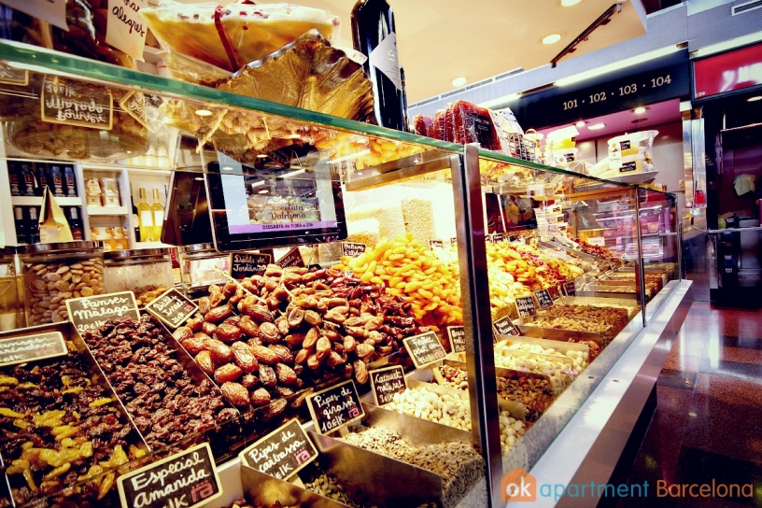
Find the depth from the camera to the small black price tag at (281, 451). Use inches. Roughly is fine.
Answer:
28 inches
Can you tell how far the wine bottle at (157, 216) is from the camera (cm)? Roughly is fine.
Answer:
265 centimetres
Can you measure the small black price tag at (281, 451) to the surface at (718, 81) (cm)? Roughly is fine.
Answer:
457 centimetres
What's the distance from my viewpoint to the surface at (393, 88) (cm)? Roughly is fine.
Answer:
86 centimetres
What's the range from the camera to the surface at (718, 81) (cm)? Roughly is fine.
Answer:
385 centimetres
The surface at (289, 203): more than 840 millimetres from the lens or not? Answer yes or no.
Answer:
yes
